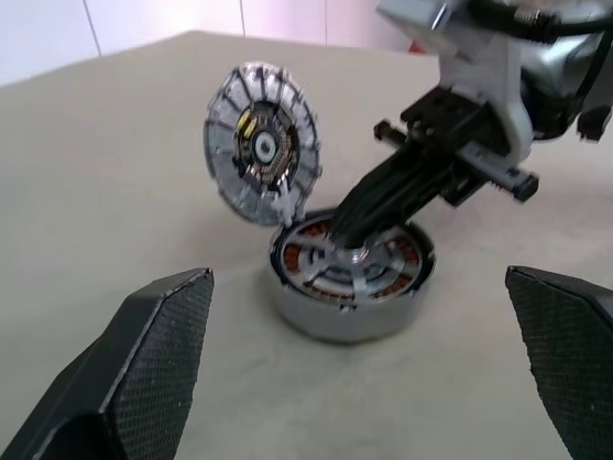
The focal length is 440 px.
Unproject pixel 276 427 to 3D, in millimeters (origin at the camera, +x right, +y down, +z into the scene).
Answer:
(-13, 87, 184)

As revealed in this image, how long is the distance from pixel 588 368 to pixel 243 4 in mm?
948

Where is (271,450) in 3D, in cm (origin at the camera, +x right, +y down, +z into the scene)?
(-1.5, 9.3, 17.6)

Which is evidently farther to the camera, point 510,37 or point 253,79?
point 253,79

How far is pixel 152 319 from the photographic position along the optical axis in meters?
0.071

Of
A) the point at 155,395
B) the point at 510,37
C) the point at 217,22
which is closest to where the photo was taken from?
the point at 155,395

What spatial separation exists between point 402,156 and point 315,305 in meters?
0.094

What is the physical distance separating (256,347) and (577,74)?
22.3cm

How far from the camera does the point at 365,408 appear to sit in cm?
19.2

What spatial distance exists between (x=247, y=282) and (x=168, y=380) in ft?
0.604

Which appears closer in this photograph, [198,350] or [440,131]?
[198,350]

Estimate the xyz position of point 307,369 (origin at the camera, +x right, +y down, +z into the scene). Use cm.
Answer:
(0.1, 6.9, 20.9)

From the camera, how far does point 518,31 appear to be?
0.166m

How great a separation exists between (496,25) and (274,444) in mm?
195

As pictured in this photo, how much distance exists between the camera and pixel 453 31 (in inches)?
6.98

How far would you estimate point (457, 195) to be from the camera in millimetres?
233

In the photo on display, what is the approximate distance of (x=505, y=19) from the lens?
0.165 m

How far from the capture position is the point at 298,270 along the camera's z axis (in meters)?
0.230

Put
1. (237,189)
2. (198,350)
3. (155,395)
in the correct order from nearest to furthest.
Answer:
(155,395), (198,350), (237,189)

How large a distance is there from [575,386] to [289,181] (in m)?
0.195

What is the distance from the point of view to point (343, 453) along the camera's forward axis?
0.174m

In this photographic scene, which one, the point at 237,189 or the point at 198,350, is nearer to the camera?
the point at 198,350

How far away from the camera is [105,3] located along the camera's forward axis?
0.677 meters
